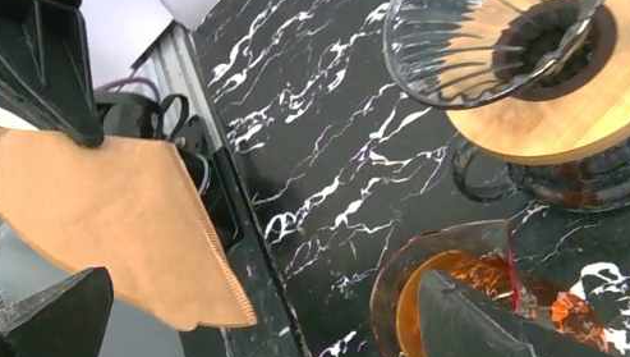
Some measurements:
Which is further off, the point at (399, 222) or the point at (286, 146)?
The point at (286, 146).
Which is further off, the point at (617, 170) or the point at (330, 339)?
The point at (330, 339).
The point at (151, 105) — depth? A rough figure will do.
52 cm.
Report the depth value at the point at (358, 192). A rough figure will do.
47 cm.
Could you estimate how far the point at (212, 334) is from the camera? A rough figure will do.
50 cm.
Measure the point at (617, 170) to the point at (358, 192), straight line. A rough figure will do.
21 cm.
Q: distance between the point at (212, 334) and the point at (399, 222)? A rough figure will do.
21 cm.
